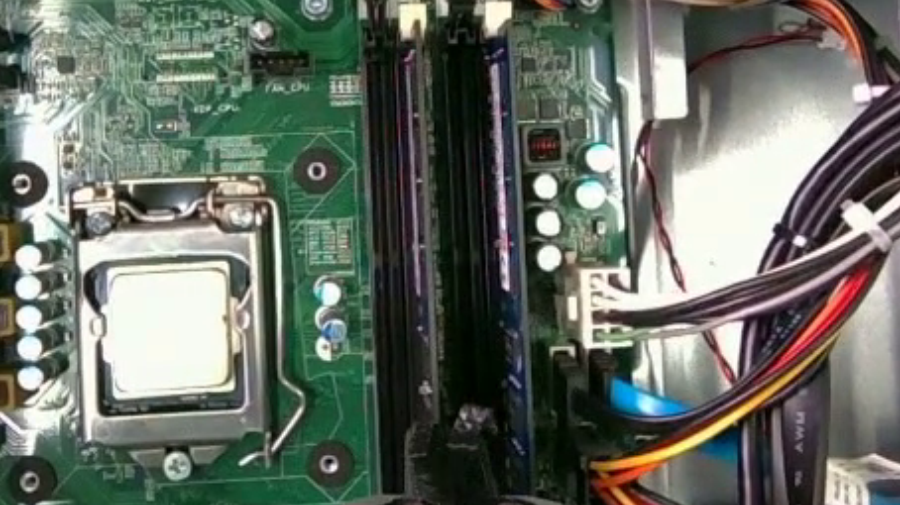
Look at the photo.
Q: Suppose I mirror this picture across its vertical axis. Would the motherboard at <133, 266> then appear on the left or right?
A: right
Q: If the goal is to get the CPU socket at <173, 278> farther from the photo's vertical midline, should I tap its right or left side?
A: right
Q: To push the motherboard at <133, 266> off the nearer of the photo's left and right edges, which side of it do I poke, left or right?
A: right
